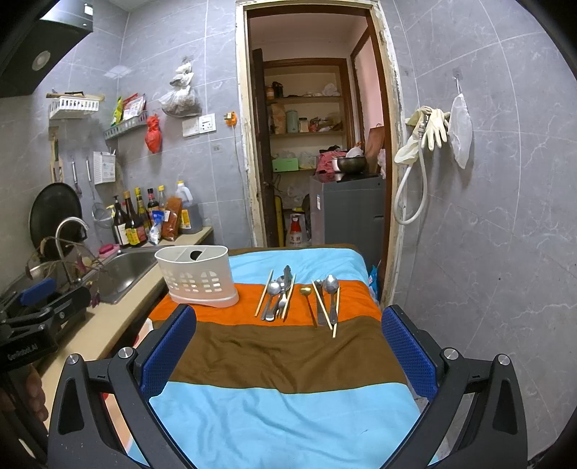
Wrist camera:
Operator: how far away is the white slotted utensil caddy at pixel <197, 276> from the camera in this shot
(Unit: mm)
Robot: Maybe 444 mm.
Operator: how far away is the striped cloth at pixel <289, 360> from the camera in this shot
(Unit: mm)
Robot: Maybe 326 mm.
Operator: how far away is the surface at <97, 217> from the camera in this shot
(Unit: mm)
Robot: Maybe 788 mm.
